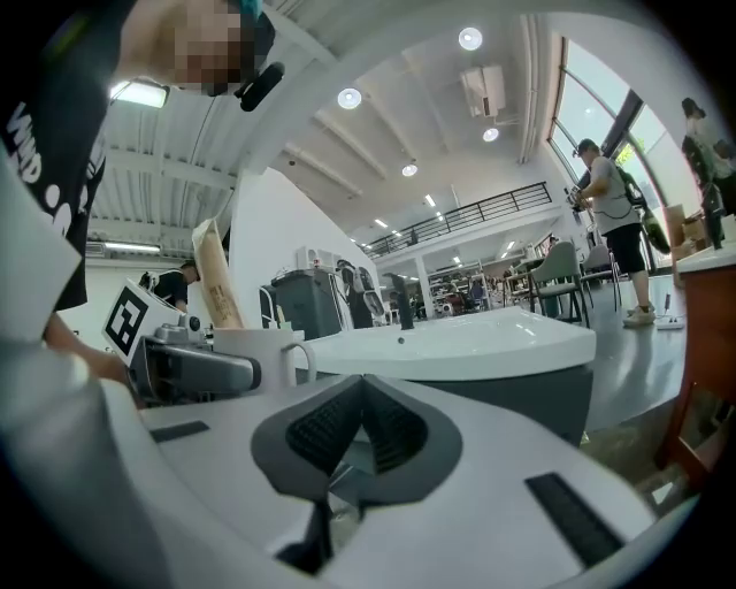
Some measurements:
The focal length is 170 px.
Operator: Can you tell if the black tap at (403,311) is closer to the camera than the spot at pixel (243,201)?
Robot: Yes.
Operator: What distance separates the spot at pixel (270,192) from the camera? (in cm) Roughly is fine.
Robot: 269
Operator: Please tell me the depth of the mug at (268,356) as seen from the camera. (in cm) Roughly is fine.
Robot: 13
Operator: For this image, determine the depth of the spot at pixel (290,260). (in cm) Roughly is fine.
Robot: 283
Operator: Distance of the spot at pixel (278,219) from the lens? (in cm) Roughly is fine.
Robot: 276
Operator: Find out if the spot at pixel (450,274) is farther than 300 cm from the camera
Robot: Yes.
